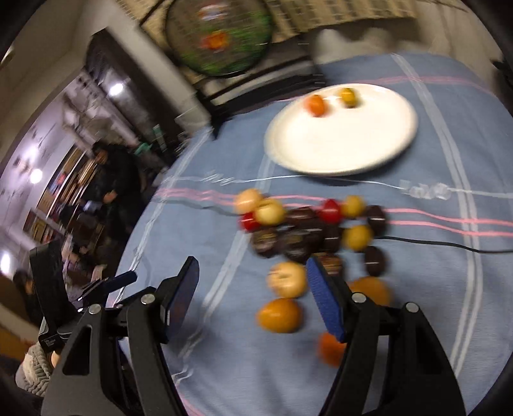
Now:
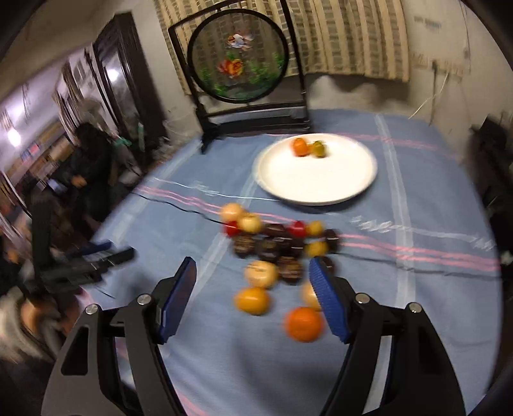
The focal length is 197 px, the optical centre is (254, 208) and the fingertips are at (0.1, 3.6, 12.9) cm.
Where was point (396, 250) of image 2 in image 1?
[461, 225]
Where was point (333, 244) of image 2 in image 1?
[378, 225]
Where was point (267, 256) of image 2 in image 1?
[294, 254]
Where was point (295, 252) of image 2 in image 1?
[329, 244]
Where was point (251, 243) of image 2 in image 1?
[273, 238]
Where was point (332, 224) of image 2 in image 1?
[374, 197]
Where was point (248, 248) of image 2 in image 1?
[270, 246]
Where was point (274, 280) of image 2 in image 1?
[305, 285]
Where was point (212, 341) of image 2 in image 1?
[235, 365]
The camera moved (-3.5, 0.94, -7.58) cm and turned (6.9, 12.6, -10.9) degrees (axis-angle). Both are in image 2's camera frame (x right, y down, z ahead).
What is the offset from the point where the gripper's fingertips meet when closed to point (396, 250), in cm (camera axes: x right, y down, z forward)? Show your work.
In image 1: (461, 225)
Lens distortion: too large to triangulate
Depth ≈ 23.6 cm
Right of the camera ≈ 21.4 cm
Down from the camera ≈ 6.3 cm
From the fingertips = (right, down, depth) − fingertips = (21.4, 6.3, 23.6) − (0.1, 3.6, 12.9) = (21.3, 2.7, 10.7) cm
Between the fingers? no
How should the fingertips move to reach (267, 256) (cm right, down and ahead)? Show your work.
In image 1: (294, 254)
Lens distortion: small
Without the rotation = (294, 254) rotated by (-6.9, -12.6, 10.9) degrees = (239, 282)
Parallax in x = 239 − 267 = -28 px
Pixels from centre = 239 − 254 = -15 px
Depth = (focal length × move right − pixels from centre × move ahead) / parallax = (197 × (-3.5) − (-15) × (-7.58)) / (-28) = (-689.5 − 113.7) / (-28) = -803.2 / (-28) = 28.7 cm
Right of the camera = (x − centre x) × depth / focal length = (267 − 254) × 28.7 / 197 = 1.9 cm
Down from the camera = (y − centre y) × depth / focal length = (256 − 208) × 28.7 / 197 = 7.0 cm
From the fingertips = (right, down, depth) − fingertips = (1.9, 7.0, 28.7) − (0.1, 3.6, 12.9) = (1.8, 3.4, 15.8) cm
Between the fingers? no
